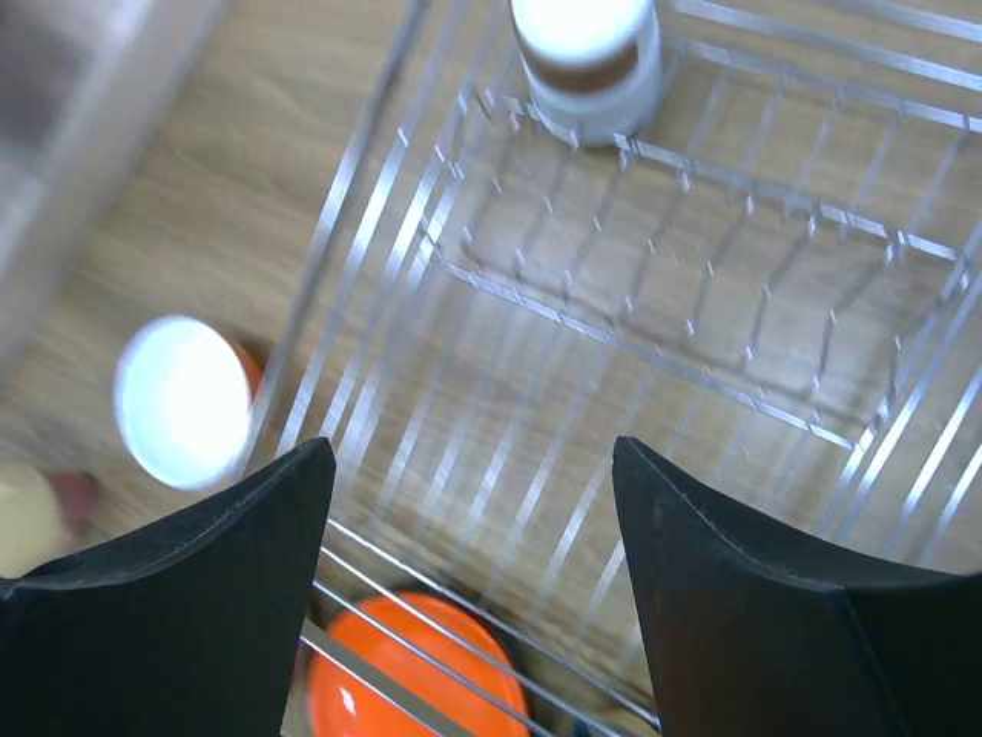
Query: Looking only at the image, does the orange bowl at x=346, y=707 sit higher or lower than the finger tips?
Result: lower
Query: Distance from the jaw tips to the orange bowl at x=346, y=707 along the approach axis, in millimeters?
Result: 6
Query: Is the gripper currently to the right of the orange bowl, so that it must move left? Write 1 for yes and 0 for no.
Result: 1
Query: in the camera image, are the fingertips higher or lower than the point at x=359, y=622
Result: higher
